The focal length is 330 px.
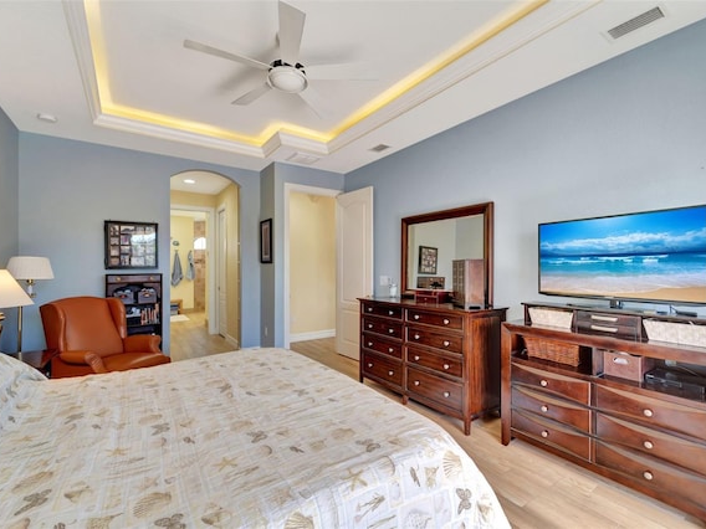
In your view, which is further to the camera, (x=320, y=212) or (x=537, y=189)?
(x=320, y=212)

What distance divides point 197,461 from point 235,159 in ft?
12.8

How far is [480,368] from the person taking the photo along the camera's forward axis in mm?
2619

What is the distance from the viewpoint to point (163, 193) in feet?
13.4

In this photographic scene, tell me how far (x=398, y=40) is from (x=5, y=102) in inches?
125

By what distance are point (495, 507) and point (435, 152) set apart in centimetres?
311

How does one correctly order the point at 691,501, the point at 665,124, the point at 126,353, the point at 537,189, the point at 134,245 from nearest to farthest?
the point at 691,501, the point at 665,124, the point at 537,189, the point at 126,353, the point at 134,245

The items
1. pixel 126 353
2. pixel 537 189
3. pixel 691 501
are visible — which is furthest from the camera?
pixel 126 353

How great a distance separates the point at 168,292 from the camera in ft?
13.6

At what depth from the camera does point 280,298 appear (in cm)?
432

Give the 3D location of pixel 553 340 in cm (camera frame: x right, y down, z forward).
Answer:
(132, 50, 215)

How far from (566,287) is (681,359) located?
0.77 m

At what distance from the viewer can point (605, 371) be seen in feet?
6.38

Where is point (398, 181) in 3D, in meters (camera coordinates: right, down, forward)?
(0.55, -0.99, 3.95)

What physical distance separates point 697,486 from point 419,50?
2.96 metres

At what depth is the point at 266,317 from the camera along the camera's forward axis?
4.58 m

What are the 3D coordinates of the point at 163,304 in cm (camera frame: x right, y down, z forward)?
(-230, 49, 406)

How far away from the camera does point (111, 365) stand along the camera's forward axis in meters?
2.78

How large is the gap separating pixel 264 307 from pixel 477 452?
3277 millimetres

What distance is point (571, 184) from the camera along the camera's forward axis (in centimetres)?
241

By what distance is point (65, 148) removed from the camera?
3.58 meters

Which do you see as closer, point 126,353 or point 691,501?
point 691,501

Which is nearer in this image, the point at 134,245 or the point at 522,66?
the point at 522,66
